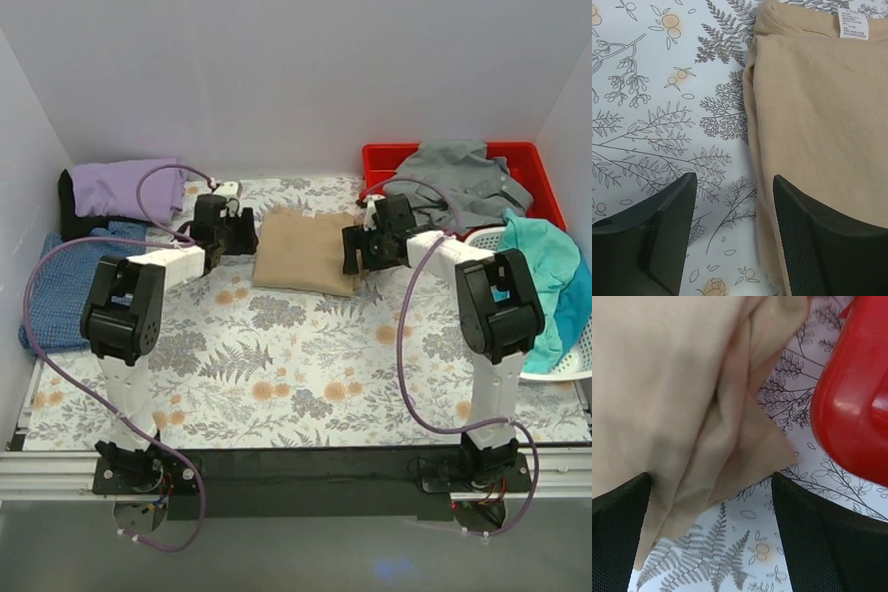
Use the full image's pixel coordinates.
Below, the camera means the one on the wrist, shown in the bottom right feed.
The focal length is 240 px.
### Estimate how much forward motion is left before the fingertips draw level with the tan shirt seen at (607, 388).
1.3 in

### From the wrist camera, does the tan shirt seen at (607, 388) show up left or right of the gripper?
left

